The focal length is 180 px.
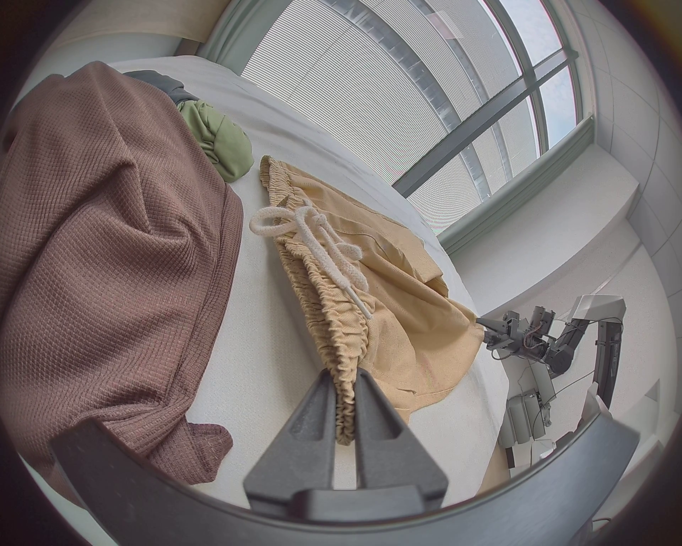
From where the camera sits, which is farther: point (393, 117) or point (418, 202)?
point (418, 202)

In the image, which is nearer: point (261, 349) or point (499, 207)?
point (261, 349)

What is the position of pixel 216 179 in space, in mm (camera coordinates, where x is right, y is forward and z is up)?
(-122, 146, 93)

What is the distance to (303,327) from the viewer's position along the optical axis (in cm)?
14.9

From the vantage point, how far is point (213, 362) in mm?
91

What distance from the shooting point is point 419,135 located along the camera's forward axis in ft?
3.49

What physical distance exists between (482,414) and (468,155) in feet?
5.51

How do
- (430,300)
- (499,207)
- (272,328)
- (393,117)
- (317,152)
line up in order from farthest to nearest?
1. (499,207)
2. (393,117)
3. (317,152)
4. (430,300)
5. (272,328)

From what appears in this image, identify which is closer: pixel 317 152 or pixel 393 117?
pixel 317 152

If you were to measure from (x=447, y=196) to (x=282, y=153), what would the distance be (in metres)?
1.62

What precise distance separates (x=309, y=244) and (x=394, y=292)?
0.13 metres

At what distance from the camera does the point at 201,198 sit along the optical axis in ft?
0.41

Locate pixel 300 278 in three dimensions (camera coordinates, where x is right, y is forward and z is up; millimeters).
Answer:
(-25, 110, -2)

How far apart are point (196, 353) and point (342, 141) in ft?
4.42

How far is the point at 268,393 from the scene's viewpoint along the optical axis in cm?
10.3

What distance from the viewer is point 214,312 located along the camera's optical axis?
9.9 cm

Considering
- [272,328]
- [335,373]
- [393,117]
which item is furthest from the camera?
[393,117]

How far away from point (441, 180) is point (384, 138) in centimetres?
60.0

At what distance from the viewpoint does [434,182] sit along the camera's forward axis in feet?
4.32

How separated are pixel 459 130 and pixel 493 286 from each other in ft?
4.84

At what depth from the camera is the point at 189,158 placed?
126 mm

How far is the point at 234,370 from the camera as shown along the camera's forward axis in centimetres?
9.7

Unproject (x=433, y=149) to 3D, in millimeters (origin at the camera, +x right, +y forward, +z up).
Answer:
(718, 1149, 967)
